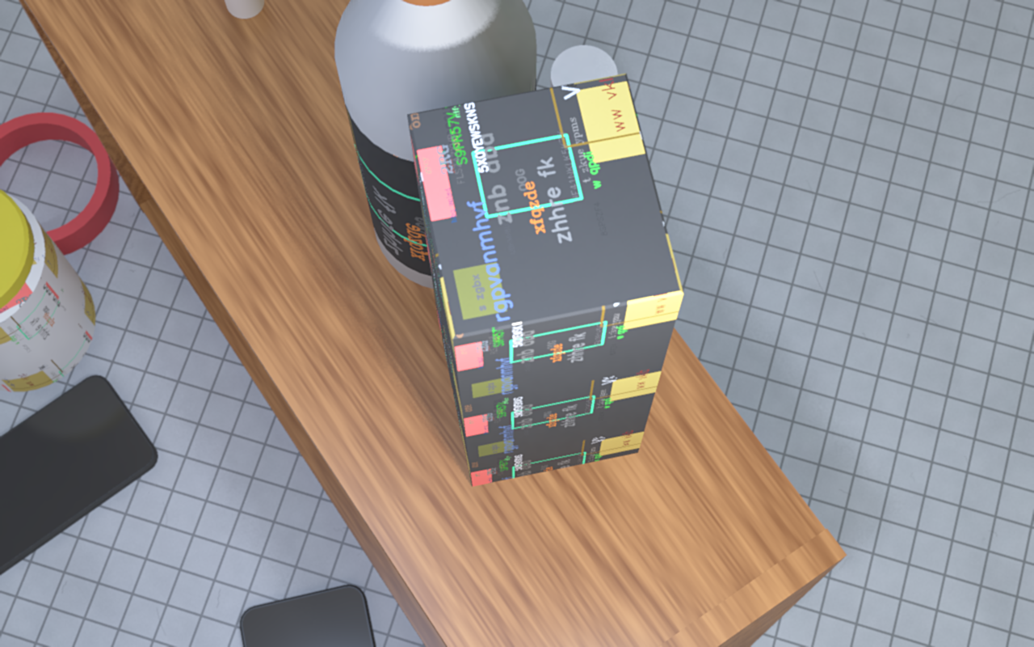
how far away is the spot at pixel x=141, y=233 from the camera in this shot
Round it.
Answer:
100 centimetres
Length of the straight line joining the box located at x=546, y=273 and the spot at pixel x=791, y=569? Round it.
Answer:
22 centimetres
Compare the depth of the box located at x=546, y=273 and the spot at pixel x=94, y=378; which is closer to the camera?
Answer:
The box located at x=546, y=273
